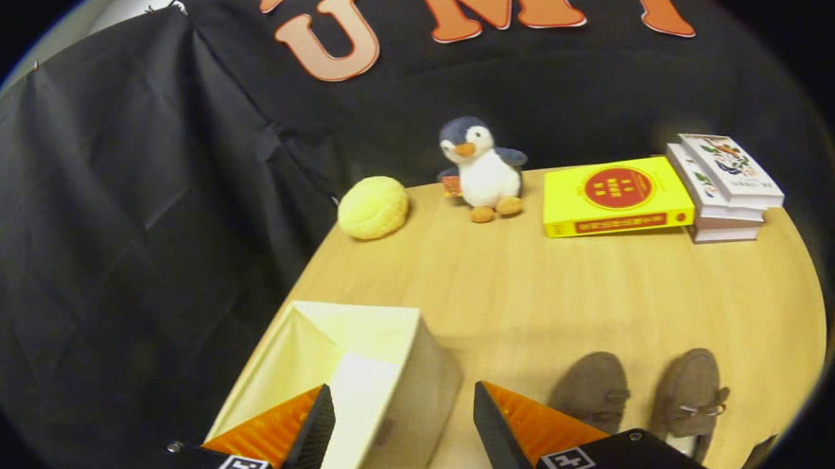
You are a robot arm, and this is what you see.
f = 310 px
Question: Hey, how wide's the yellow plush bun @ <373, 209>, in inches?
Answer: 6.0 in

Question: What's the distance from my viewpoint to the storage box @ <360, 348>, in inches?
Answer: 16.7 in

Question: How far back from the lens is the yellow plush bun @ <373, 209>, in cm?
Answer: 64.9 cm

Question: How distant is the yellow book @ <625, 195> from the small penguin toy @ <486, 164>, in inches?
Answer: 10.4 in

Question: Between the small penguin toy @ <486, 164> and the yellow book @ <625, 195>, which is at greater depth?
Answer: The small penguin toy

